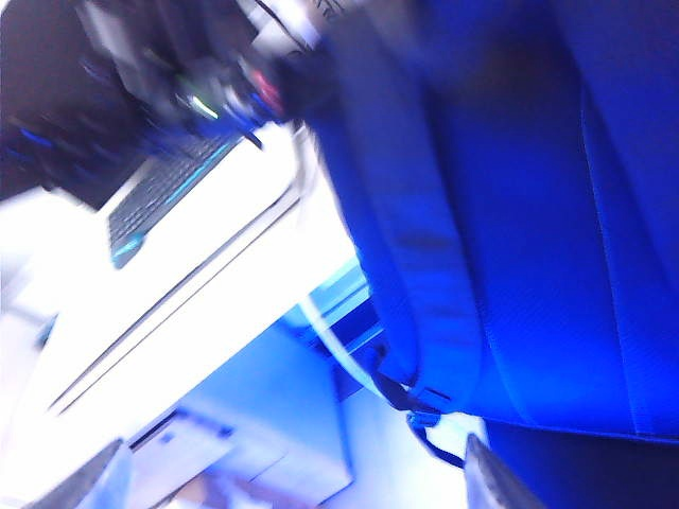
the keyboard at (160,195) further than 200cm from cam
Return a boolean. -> false
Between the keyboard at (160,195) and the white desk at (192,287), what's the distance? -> about 27.6cm
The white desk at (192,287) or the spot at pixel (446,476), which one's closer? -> the white desk at (192,287)
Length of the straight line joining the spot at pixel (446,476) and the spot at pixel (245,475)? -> about 45.8cm
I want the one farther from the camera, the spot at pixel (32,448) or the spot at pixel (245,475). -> the spot at pixel (245,475)
